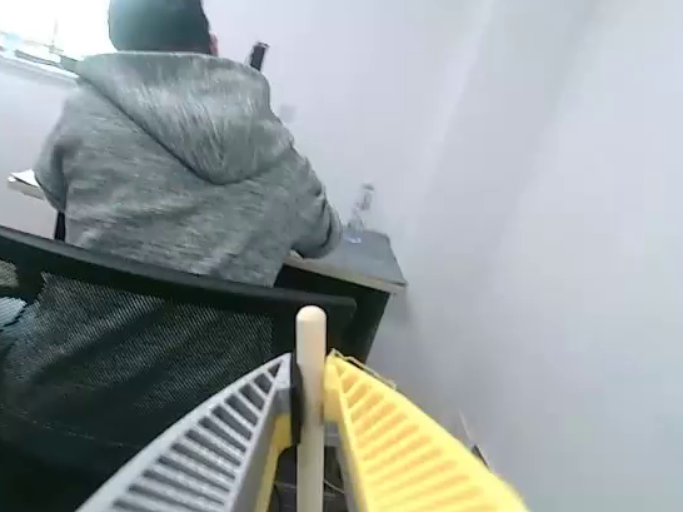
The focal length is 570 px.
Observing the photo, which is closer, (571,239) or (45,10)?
(571,239)

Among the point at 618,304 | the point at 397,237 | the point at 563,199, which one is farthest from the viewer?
the point at 397,237

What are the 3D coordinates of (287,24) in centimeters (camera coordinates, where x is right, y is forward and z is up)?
(-15.7, 165.0, 66.5)

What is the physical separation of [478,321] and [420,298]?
0.206 metres

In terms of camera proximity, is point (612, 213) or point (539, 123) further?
point (539, 123)

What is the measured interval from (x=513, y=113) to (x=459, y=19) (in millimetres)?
319

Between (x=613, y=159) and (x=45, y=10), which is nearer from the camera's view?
(x=613, y=159)

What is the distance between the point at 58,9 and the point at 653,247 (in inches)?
72.13

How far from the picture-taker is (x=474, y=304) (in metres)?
1.655

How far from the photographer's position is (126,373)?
27.06 inches

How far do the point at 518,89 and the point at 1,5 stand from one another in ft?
5.329

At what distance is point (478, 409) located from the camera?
1.497 metres

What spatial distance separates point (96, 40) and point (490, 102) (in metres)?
1.264

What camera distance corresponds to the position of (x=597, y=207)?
1266 millimetres

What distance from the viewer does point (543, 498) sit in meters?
1.152

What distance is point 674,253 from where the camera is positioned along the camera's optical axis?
102.9 cm

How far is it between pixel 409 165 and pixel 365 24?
42.8 cm

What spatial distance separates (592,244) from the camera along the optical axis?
1243mm

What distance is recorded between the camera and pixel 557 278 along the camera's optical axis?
1.327 meters

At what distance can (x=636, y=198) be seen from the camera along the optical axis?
1.162 metres

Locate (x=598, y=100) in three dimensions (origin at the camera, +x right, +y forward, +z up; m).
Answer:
(0.608, 1.373, 0.367)

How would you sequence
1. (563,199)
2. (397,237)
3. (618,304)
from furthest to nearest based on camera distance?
(397,237) > (563,199) > (618,304)

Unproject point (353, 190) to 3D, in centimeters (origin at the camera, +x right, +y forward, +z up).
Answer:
(3.7, 178.2, 20.3)
